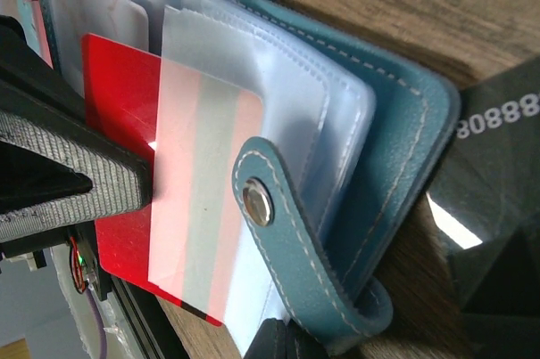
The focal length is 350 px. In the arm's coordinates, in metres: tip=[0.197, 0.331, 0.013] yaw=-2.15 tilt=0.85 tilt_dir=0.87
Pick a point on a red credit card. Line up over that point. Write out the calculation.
Red credit card: at (122, 73)
Where the gripper would land: (302, 329)
Error right in the image ≈ -0.043 m
Error up in the image ≈ 0.069 m
Image right, in the arm's axes = (cos(yaw), sin(yaw)) = (cos(-2.15), sin(-2.15)) = (-0.547, -0.837)
Image up, in the arm's axes = (-sin(yaw), cos(yaw)) = (0.837, -0.547)
Move = error right × image right + error up × image up = -0.043 × (-0.547, -0.837) + 0.069 × (0.837, -0.547) = (0.081, -0.002) m
New position = tip + move = (0.197, 0.331) + (0.081, -0.002) = (0.278, 0.329) m
Distance to move = √(0.081² + (-0.002)²) = 0.081 m
Lined up before moving (within 0.02 m)? 0.081 ≥ 0.02, so no
